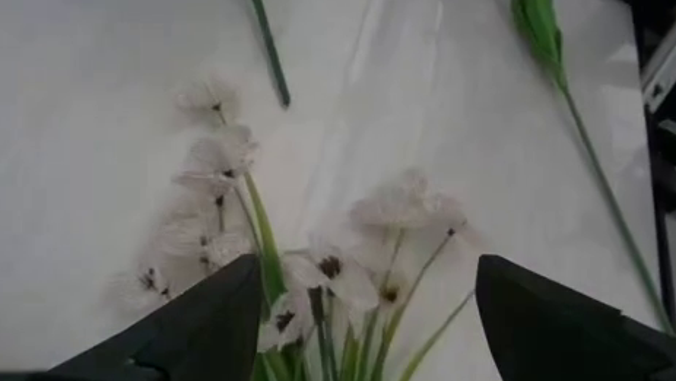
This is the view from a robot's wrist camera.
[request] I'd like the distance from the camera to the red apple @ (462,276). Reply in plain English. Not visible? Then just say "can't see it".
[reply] can't see it
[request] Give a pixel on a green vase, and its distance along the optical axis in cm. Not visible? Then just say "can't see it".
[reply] can't see it
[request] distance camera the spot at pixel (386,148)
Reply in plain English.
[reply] About 26.7 cm from the camera.
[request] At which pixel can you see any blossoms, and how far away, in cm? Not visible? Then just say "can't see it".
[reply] (297,281), 19.7 cm
